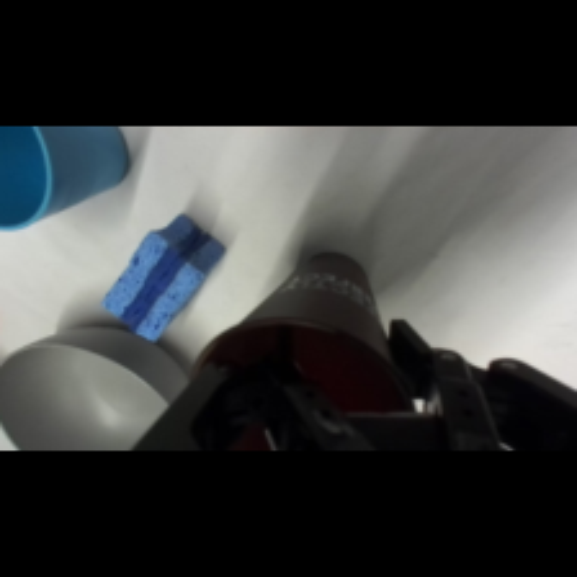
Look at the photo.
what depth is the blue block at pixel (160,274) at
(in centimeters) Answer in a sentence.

I'd estimate 19.8 centimetres.

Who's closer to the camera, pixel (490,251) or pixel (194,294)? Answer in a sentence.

Pixel (490,251) is closer.

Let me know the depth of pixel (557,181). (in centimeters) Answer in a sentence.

Pixel (557,181) sits about 19.2 centimetres away.

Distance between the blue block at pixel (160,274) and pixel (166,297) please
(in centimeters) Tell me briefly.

Around 1.6 centimetres, point to point.

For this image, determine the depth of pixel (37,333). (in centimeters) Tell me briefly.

Approximately 30.8 centimetres.

